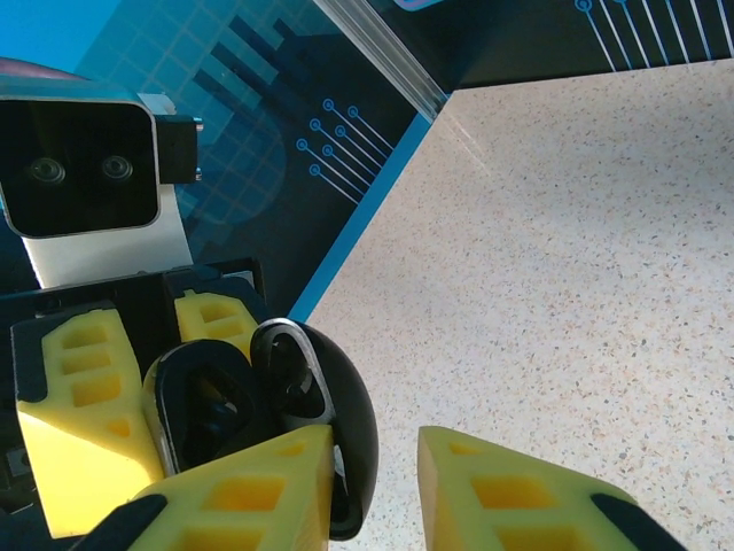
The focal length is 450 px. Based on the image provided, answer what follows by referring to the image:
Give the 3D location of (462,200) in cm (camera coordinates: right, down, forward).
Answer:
(11.7, -9.9, 55.7)

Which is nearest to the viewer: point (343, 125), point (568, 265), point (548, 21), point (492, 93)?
point (568, 265)

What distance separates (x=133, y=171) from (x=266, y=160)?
55.1cm

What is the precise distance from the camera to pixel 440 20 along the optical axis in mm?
580

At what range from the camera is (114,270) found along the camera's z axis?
0.17 metres

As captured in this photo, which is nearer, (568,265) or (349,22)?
(568,265)

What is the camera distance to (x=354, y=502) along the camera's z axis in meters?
0.09

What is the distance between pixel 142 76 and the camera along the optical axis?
56.2 cm

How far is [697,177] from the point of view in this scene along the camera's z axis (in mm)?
362

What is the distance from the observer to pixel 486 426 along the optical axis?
0.39 m

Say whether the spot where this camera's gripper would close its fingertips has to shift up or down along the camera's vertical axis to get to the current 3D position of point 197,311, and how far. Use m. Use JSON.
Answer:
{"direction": "up", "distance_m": 0.025}

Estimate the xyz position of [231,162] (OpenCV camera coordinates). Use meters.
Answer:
(-0.197, -0.169, 0.642)

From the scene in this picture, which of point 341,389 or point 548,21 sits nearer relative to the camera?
point 341,389

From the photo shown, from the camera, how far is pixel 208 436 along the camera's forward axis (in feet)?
0.30

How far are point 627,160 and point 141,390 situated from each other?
0.45m

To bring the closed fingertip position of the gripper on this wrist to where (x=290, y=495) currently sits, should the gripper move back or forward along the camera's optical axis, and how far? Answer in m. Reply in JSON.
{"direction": "back", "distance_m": 0.029}

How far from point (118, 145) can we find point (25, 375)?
0.229ft

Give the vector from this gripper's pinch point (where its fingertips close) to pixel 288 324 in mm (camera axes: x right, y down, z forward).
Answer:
(-18, -25, 1)

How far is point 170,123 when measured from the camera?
14.4cm

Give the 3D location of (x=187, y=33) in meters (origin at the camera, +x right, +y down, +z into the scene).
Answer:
(-0.233, -0.317, 0.573)

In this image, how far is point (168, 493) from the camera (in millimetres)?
65

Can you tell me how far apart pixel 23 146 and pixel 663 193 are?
16.90 inches

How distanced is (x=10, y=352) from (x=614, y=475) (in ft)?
1.12

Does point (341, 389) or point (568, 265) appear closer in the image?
point (341, 389)

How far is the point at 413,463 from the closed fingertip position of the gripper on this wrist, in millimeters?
361

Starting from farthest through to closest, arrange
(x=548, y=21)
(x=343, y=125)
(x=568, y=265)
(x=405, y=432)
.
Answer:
(x=343, y=125)
(x=548, y=21)
(x=405, y=432)
(x=568, y=265)

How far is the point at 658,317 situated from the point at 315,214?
515 mm
